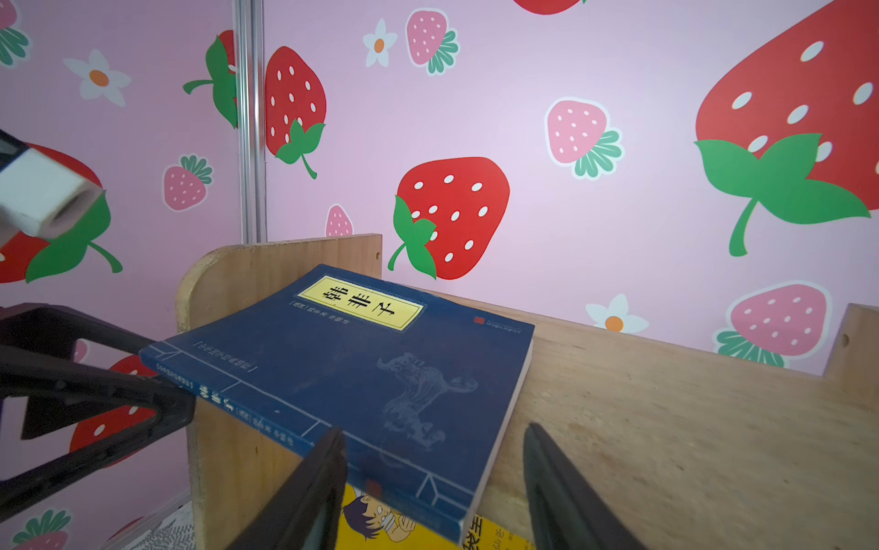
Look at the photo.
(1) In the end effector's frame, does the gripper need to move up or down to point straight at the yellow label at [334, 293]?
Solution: down
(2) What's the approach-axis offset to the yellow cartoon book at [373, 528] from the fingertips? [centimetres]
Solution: approx. 7.0 cm
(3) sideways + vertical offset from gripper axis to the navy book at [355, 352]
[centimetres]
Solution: left: 4.1 cm; down: 2.6 cm
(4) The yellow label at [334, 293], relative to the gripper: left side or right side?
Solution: left
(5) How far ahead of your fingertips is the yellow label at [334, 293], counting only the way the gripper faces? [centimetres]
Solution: approx. 13.5 cm
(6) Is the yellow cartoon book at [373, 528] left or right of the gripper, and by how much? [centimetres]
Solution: left: 4.6 cm
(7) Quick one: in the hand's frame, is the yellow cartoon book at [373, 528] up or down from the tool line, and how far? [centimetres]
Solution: down: 19.3 cm
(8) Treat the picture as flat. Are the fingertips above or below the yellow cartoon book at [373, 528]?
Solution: above
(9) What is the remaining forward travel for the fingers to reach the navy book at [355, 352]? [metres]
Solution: approx. 0.069 m
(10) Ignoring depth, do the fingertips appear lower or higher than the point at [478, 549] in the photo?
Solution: higher
